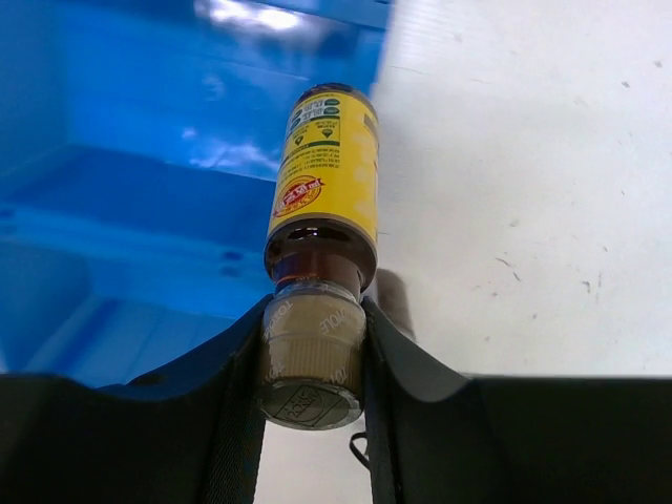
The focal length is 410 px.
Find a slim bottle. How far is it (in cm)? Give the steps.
Pixel: (322, 233)
Edge pixels: (264, 254), (376, 258)
Apparent span = √((376 - 264)² + (258 - 254)²) = 112 px
True span ≈ 3.9 cm
Distance = focal length · true span / apparent span = 410 · 3.9 / 112 = 14.3 cm
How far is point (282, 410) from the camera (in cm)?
11.1
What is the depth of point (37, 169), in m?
0.278
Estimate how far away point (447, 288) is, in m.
0.388
